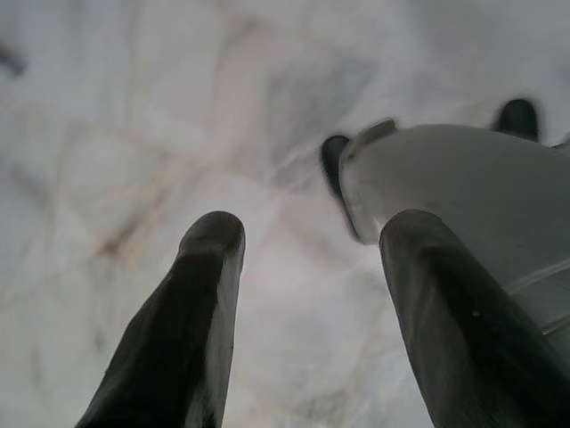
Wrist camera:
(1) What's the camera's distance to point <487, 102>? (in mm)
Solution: around 530 mm
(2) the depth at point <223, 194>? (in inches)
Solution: around 22.5 in
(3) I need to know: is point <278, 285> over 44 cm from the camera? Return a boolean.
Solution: true
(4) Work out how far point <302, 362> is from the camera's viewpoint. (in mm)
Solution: around 631 mm
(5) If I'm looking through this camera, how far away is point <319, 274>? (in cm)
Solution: around 60.1 cm
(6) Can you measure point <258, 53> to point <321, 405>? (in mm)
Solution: around 608 mm
